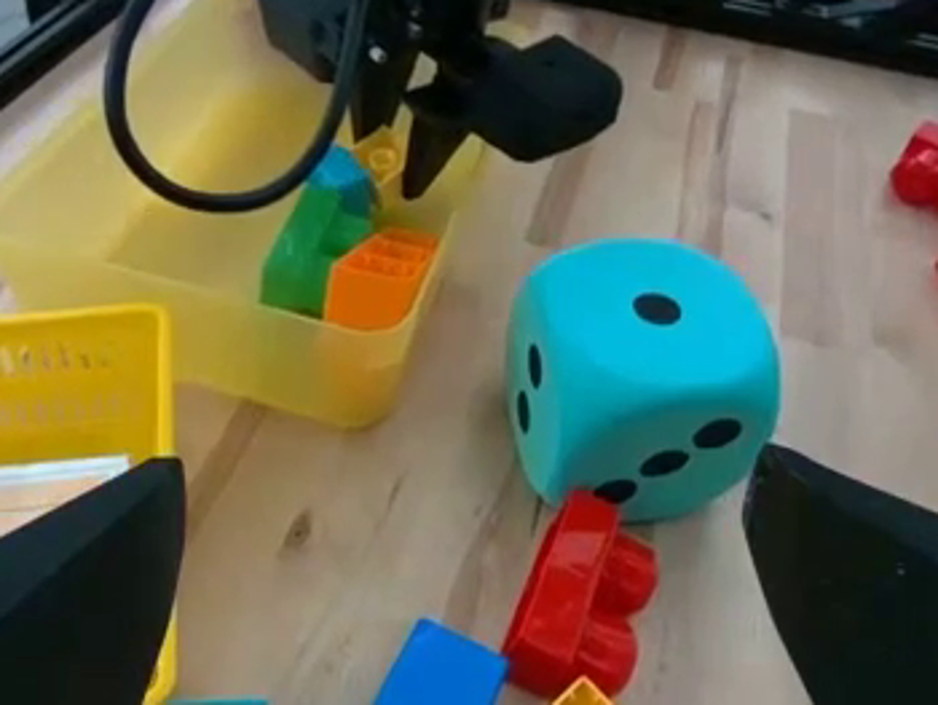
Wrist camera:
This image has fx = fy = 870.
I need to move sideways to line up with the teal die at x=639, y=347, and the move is 7.4cm to the right.
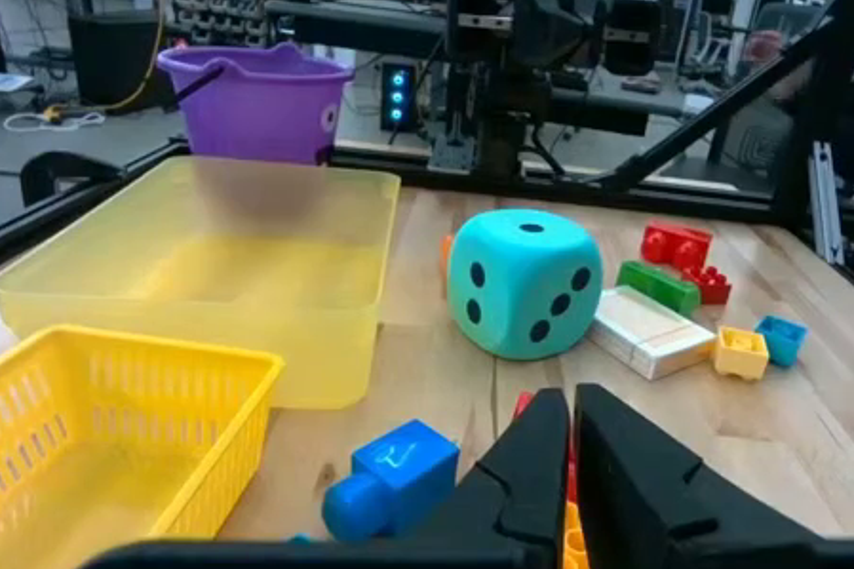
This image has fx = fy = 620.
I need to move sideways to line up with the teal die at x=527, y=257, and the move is 0.2cm to the left.
